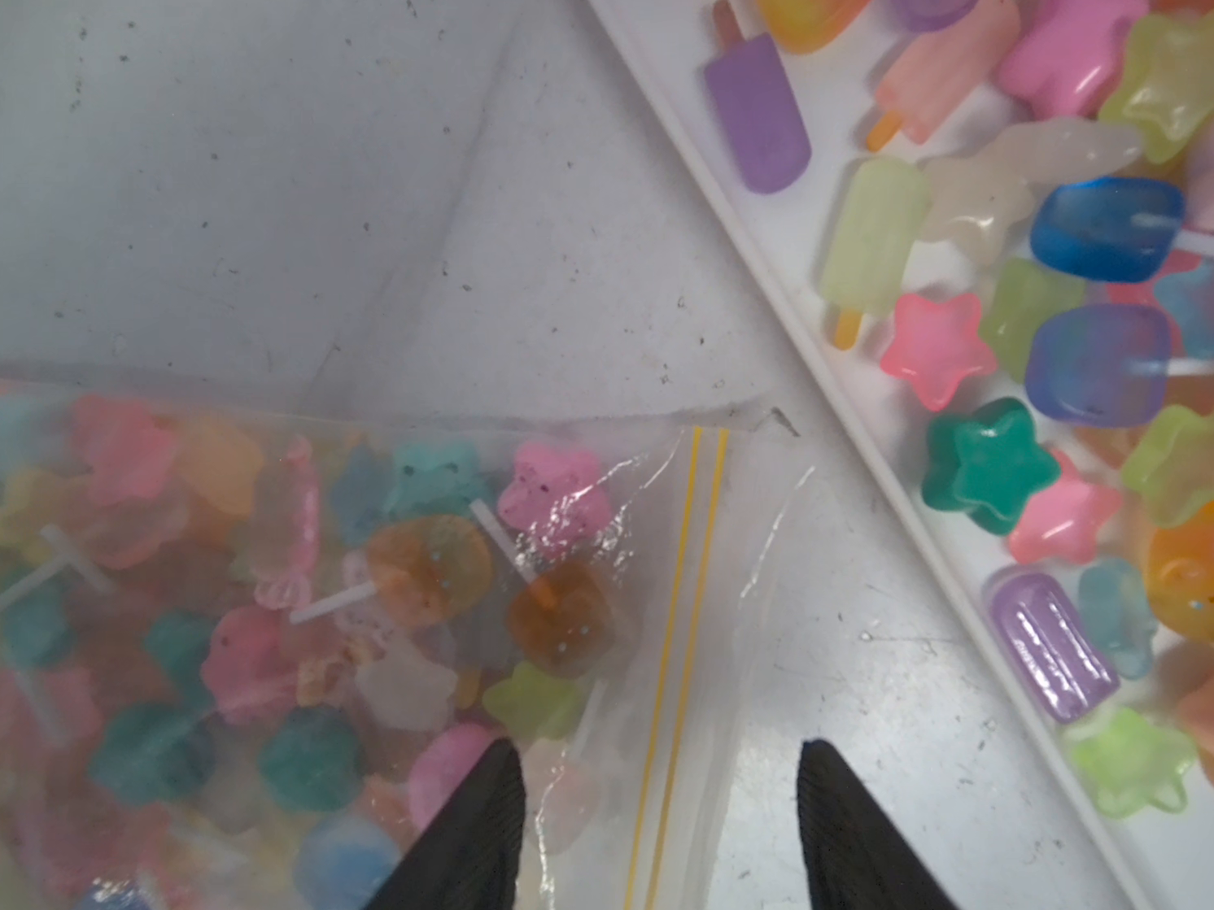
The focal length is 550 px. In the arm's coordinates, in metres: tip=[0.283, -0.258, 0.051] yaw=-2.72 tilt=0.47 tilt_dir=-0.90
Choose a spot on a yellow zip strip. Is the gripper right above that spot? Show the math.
Yellow zip strip: at (699, 598)
Going straight down, the gripper lands at: (687, 692)
Gap right in the picture ≈ 0.004 m
Gap up in the picture ≈ 0.020 m
Picture right, in the arm's axes = (cos(yaw), sin(yaw)) = (cos(-2.72), sin(-2.72)) = (-0.912, -0.409)
Picture up, in the arm's axes = (-sin(yaw), cos(yaw)) = (0.409, -0.912)
Move = gap right * picture right + gap up * picture up = 0.004 * (-0.912, -0.409) + 0.020 * (0.409, -0.912) = (0.005, -0.020) m
New position = tip + move = (0.283, -0.258) + (0.005, -0.020) = (0.288, -0.278) m
Distance to move = sqrt(0.005^2 + (-0.020)^2) = 0.021 m
Lined up (within 0.02 m)? 0.021 >= 0.02, so no
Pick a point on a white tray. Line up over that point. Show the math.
White tray: at (1209, 897)
Going straight down, the gripper lands at: (687, 692)
Gap right in the picture ≈ 0.110 m
Gap up in the picture ≈ -0.036 m
Picture right, in the arm's axes = (cos(yaw), sin(yaw)) = (cos(-2.72), sin(-2.72)) = (-0.912, -0.409)
Picture up, in the arm's axes = (-sin(yaw), cos(yaw)) = (0.409, -0.912)
Move = gap right * picture right + gap up * picture up = 0.110 * (-0.912, -0.409) + (-0.036) * (0.409, -0.912) = (-0.115, -0.012) m
New position = tip + move = (0.283, -0.258) + (-0.115, -0.012) = (0.168, -0.270) m
Distance to move = sqrt((-0.115)^2 + (-0.012)^2) = 0.116 m
Lined up already (within 0.02 m)? 0.116 >= 0.02, so no
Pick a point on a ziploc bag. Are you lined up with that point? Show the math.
Ziploc bag: at (249, 616)
Going straight down, the gripper lands at: (687, 692)
Gap right in the picture ≈ -0.093 m
Gap up in the picture ≈ 0.019 m
Picture right, in the arm's axes = (cos(yaw), sin(yaw)) = (cos(-2.72), sin(-2.72)) = (-0.912, -0.409)
Picture up, in the arm's axes = (-sin(yaw), cos(yaw)) = (0.409, -0.912)
Move = gap right * picture right + gap up * picture up = -0.093 * (-0.912, -0.409) + 0.019 * (0.409, -0.912) = (0.093, 0.021) m
New position = tip + move = (0.283, -0.258) + (0.093, 0.021) = (0.376, -0.237) m
Distance to move = sqrt(0.093^2 + 0.021^2) = 0.095 m
Lined up (within 0.02 m)? 0.095 >= 0.02, so no
